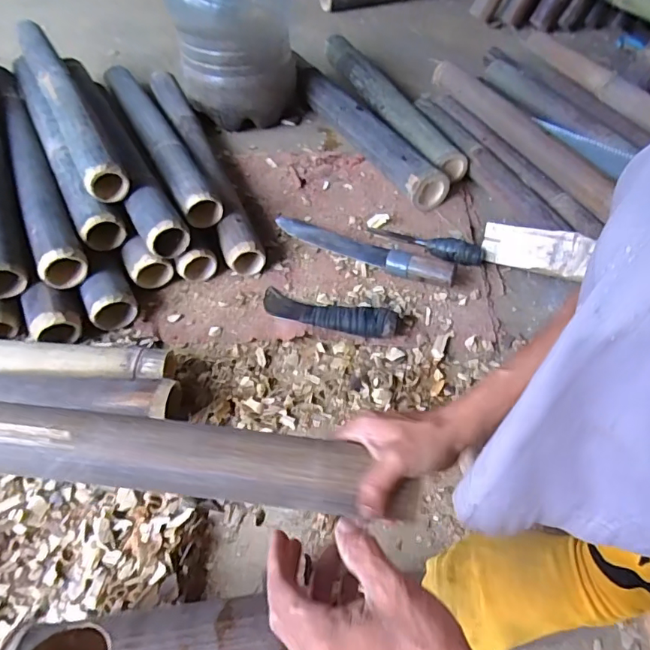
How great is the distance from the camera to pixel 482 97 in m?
0.931

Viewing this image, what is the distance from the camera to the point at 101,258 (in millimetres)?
714

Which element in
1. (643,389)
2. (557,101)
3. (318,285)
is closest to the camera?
(643,389)

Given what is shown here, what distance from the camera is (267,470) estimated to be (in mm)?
398

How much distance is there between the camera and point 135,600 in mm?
505

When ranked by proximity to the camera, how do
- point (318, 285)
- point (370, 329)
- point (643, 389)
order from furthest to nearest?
point (318, 285)
point (370, 329)
point (643, 389)

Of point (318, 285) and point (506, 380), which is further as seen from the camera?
point (318, 285)

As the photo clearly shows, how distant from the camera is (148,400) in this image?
1.875ft

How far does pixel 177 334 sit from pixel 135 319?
0.203 ft

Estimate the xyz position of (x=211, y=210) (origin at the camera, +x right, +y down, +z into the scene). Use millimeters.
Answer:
(-169, -177, 745)

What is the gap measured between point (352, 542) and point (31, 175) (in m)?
0.709

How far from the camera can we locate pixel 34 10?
4.322ft

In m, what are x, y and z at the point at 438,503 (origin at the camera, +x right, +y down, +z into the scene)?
(0.131, 0.196, 0.570)

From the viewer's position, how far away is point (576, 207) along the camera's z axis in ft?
2.499

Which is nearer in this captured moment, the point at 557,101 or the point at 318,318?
the point at 318,318

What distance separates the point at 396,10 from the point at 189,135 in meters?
0.854

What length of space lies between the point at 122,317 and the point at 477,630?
0.546 metres

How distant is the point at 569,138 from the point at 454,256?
1.110ft

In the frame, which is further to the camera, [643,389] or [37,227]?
[37,227]

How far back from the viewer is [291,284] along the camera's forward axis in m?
0.753

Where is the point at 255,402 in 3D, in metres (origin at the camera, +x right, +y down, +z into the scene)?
(-0.083, 0.092, 0.642)

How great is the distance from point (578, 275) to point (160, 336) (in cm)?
59.5

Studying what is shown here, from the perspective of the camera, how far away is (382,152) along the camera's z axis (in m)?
0.857
